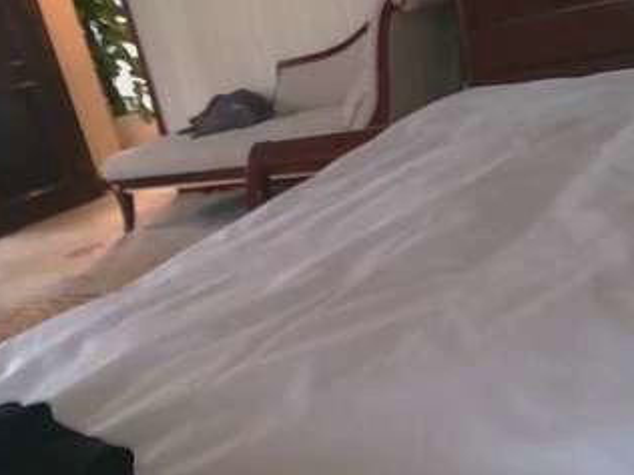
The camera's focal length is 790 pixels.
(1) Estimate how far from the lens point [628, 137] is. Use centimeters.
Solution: 94.7 cm
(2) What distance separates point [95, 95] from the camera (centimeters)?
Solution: 536.2 cm
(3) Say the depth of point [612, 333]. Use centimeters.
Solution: 50.1 cm
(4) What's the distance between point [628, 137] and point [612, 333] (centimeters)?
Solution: 51.6 cm
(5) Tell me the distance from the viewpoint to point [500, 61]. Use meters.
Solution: 3.024 m
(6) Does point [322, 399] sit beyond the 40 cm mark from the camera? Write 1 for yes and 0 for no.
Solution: 1
